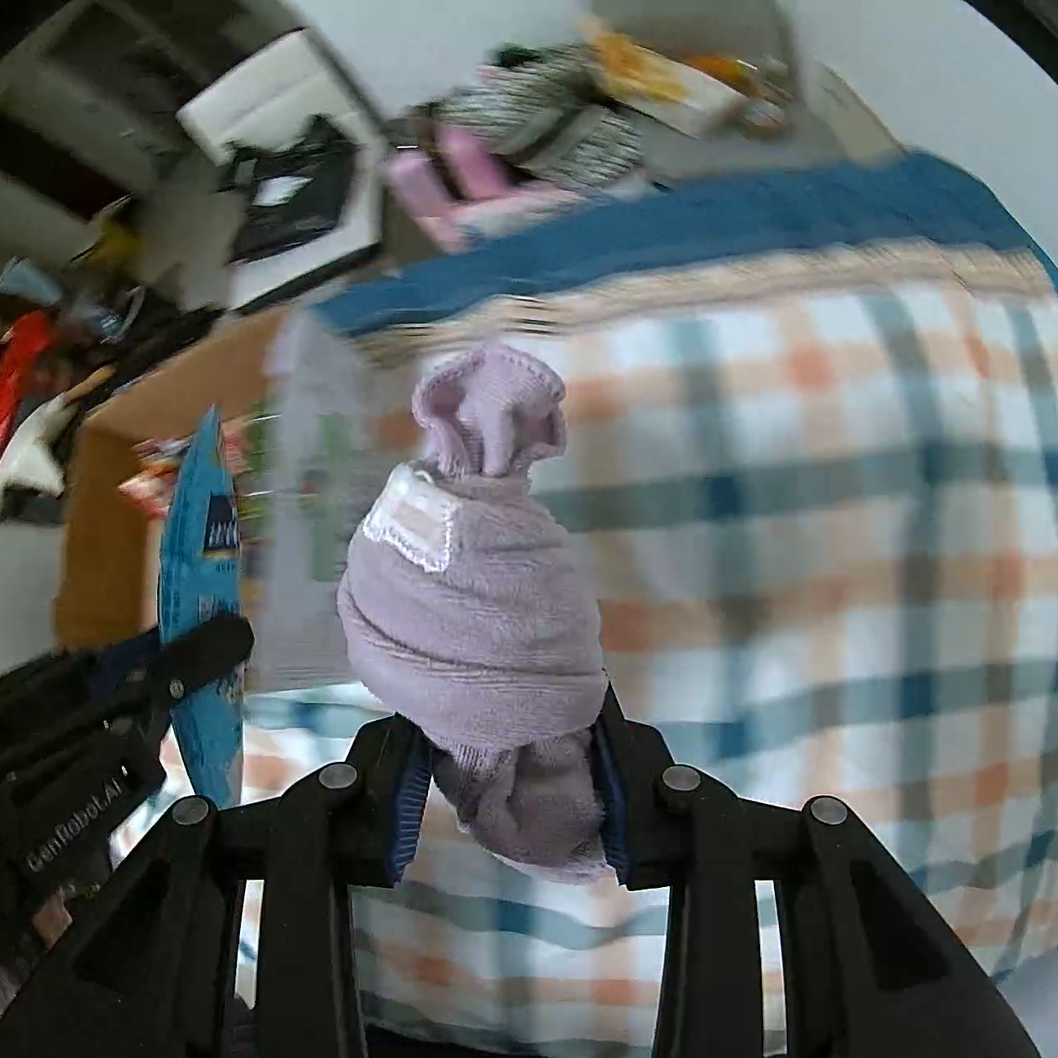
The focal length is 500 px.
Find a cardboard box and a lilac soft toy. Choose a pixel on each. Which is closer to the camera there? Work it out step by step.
Cardboard box: pixel (106, 601), depth ≈ 40.5 cm
Lilac soft toy: pixel (472, 626), depth ≈ 8.0 cm
Depths: 8.0 < 40.5
Closer: lilac soft toy
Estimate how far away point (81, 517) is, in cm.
38.2
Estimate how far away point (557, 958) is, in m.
0.26
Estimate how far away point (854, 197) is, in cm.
24.4
